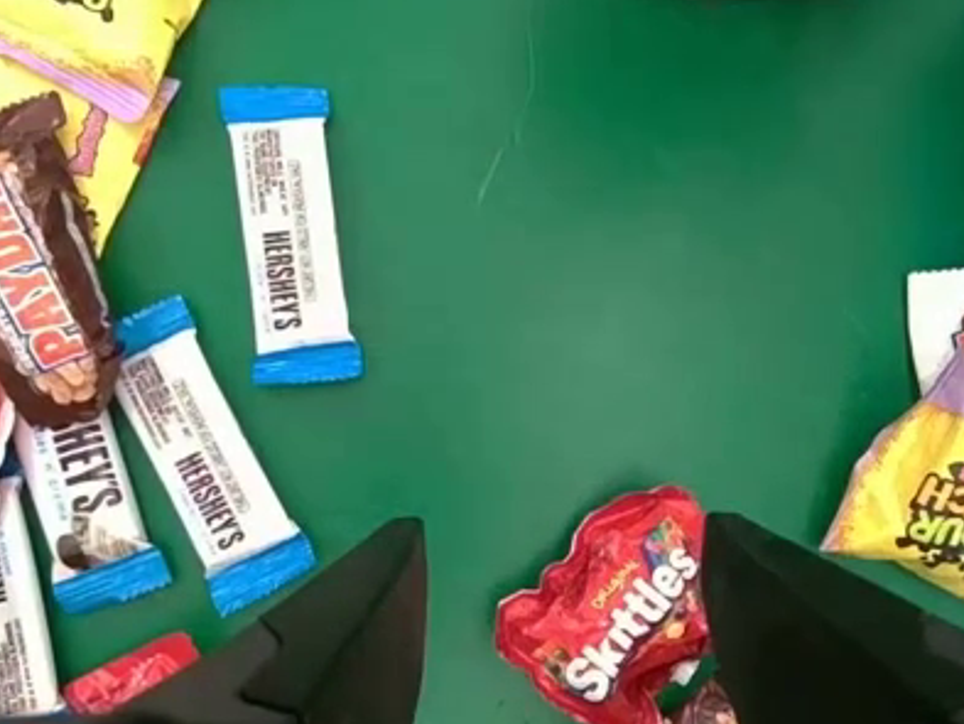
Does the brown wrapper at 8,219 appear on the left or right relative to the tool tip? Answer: left
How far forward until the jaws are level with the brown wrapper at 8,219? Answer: 12.8 centimeters
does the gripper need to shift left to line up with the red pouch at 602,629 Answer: no
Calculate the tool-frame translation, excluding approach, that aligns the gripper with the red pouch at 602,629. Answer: right by 2.6 centimeters, down by 8.5 centimeters
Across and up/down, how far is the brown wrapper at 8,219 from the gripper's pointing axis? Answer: left by 14.1 centimeters, up by 3.3 centimeters
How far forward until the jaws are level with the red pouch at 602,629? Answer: 10.9 centimeters
